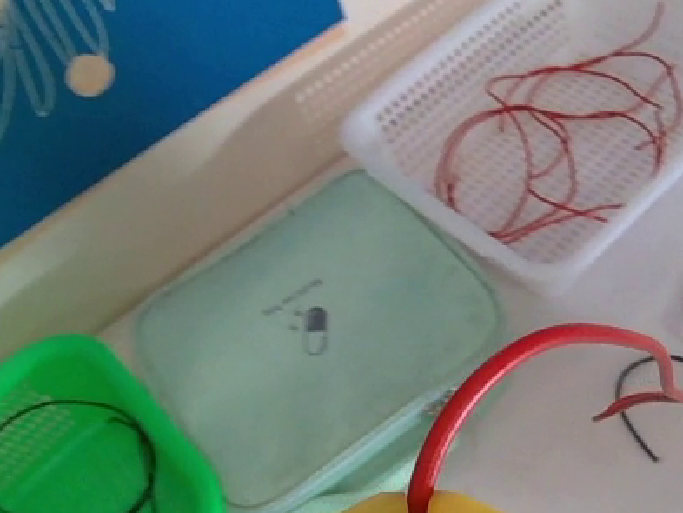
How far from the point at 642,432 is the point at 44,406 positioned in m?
0.488

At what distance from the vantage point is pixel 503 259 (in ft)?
1.614

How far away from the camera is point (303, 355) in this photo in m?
0.518

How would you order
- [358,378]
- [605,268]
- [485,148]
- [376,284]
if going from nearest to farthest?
[358,378], [376,284], [605,268], [485,148]

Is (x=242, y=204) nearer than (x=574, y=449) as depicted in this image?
No

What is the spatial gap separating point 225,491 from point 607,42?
0.580 metres

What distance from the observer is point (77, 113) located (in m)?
0.583

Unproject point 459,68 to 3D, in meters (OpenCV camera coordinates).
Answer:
(0.116, -0.183, 0.666)

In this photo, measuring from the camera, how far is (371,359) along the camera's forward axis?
498 mm

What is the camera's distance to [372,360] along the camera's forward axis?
1.630 ft

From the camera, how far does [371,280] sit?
534mm

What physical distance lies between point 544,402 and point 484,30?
36.4 centimetres

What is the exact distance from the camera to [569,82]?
2.311 feet

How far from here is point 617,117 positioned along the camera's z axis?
658 millimetres

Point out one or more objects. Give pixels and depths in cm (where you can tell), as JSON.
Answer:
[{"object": "green basket", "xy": [181, 470], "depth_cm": 48.3}, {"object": "black cable", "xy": [59, 453]}, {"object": "red cable", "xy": [546, 339]}]

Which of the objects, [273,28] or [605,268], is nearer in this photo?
[605,268]

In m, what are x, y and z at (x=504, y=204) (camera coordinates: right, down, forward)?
(0.155, -0.049, 0.639)

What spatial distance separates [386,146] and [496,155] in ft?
0.373
